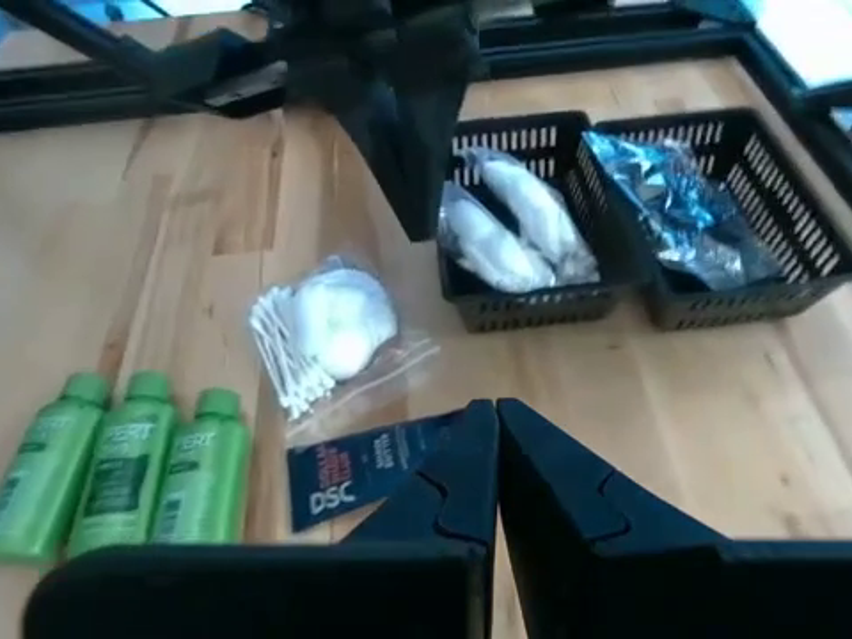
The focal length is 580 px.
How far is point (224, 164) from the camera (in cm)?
46.6
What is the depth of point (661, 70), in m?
0.514
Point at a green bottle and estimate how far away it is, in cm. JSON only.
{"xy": [23, 524], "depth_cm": 27.2}
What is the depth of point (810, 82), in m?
0.452
